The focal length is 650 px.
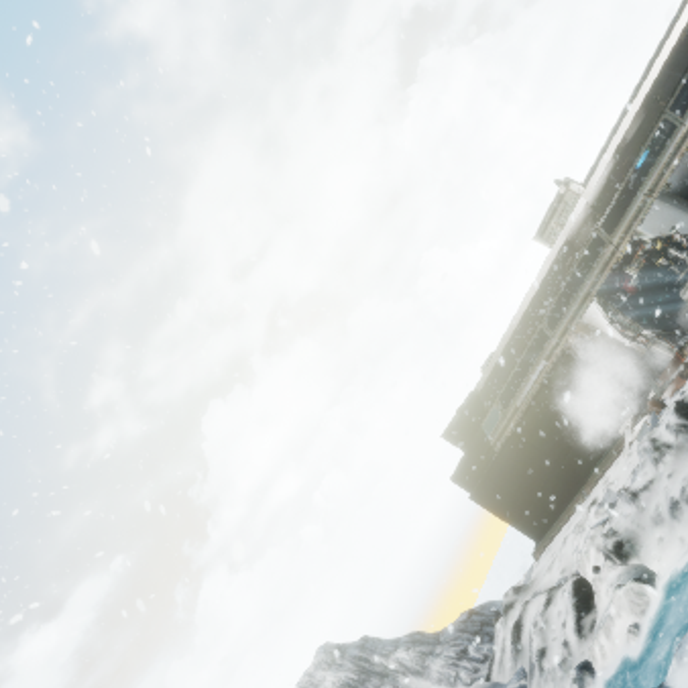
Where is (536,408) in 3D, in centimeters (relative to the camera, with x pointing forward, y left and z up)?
(2146, -622, -194)

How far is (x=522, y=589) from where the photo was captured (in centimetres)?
2185

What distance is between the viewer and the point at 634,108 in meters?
18.9

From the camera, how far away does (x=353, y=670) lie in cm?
2329

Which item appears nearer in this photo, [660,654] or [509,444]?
[660,654]

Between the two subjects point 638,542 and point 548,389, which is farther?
point 548,389

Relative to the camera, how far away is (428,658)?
22.6 meters

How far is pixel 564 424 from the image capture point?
21.2 m

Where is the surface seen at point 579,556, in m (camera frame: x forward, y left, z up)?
(17.57, -6.09, -5.38)

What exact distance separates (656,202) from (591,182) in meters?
3.96

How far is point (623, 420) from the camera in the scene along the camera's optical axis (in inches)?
794

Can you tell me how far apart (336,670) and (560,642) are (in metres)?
9.67

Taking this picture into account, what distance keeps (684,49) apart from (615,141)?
310 cm

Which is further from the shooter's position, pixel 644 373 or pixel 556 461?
pixel 556 461

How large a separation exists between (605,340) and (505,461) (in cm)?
602

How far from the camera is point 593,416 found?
2061 cm

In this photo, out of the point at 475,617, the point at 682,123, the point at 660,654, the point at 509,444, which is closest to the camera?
the point at 660,654

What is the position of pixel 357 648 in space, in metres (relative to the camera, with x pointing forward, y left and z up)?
(24.36, -0.48, -10.72)

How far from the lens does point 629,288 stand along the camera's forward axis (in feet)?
92.6

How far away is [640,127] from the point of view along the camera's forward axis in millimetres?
18491

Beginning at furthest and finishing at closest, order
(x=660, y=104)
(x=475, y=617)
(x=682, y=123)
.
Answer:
(x=475, y=617) > (x=660, y=104) > (x=682, y=123)

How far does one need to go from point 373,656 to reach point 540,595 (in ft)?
23.3

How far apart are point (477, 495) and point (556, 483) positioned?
3.08 m
